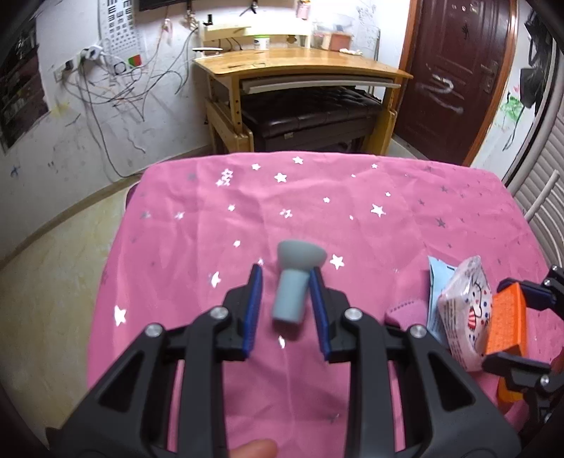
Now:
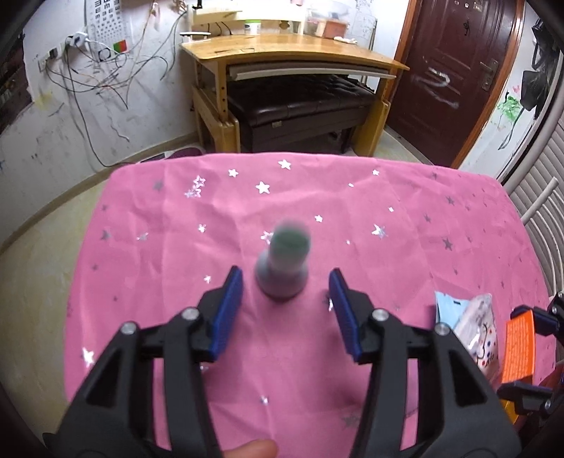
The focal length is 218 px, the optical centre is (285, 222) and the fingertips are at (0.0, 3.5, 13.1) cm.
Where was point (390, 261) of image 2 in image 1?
[387, 232]
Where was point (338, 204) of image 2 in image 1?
[343, 190]
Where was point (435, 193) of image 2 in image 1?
[429, 183]
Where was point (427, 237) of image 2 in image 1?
[420, 216]
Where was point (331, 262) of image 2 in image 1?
[338, 232]
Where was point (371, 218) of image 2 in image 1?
[371, 200]
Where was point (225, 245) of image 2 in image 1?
[250, 219]
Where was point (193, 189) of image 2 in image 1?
[222, 179]
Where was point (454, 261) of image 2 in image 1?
[448, 237]
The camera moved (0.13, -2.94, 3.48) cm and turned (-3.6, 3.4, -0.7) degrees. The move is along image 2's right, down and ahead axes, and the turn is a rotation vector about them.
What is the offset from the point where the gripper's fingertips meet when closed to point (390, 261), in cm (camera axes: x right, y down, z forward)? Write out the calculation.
Same point in image 1: (387, 232)
Lens distortion: small
Without the rotation = (387, 232) rotated by (3.6, -3.4, 0.7) degrees = (371, 219)
Parallax in y = 219 - 261 = -42 px
Pixels from centre = 219 - 222 = -3 px
Depth = (focal length * move down - pixels from centre * move ahead) / parallax = (218 * (-2.94) - (-3) * 3.48) / (-42) = (-640.92 - (-10.44)) / (-42) = -630.48 / (-42) = 15.0 cm
Right of the camera ~ 7.9 cm
Down from the camera ~ 3.0 cm
Offset = (right, down, depth) - fingertips = (7.9, 3.0, 15.0) - (0.0, 3.5, 13.1) = (7.9, -0.5, 1.9) cm
Between the fingers? no
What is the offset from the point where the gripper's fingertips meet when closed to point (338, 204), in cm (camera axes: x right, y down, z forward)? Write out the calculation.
Same point in image 1: (343, 190)
Lens distortion: small
Without the rotation = (343, 190) rotated by (3.6, -3.4, 0.7) degrees = (330, 177)
Parallax in y = 177 - 204 = -27 px
Pixels from centre = 177 - 222 = -45 px
Depth = (focal length * move down - pixels from centre * move ahead) / parallax = (218 * (-2.94) - (-45) * 3.48) / (-27) = (-640.92 - (-156.6)) / (-27) = -484.32 / (-27) = 17.9 cm
Right of the camera = (x - centre x) * depth / focal length = (338 - 285) * 17.9 / 218 = 4.4 cm
Down from the camera = (y - centre y) * depth / focal length = (204 - 222) * 17.9 / 218 = -1.5 cm
Offset = (right, down, depth) - fingertips = (4.4, -1.5, 17.9) - (0.0, 3.5, 13.1) = (4.4, -5.0, 4.8) cm
Between the fingers? no
